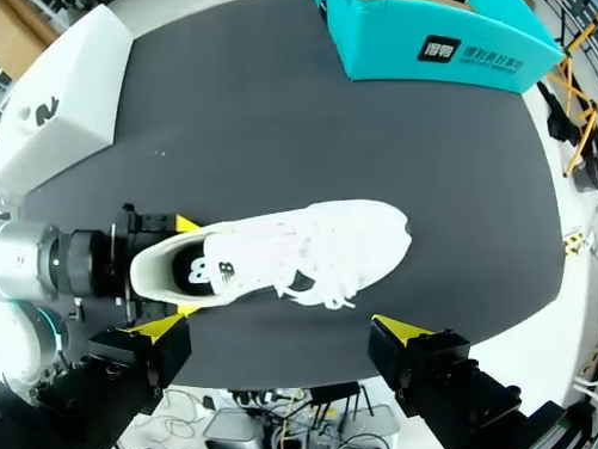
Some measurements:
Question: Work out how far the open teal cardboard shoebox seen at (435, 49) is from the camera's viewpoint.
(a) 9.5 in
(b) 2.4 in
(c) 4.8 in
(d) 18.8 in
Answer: (a) 9.5 in

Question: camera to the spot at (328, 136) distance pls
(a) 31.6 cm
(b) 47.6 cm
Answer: (a) 31.6 cm

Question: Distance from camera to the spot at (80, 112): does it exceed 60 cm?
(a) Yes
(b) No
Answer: (b) No

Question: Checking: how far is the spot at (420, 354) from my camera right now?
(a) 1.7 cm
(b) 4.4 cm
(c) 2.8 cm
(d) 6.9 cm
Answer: (d) 6.9 cm

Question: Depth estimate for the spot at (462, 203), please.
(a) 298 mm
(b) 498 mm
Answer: (a) 298 mm

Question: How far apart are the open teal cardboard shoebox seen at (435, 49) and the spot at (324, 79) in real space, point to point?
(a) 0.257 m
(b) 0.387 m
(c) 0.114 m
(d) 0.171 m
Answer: (d) 0.171 m

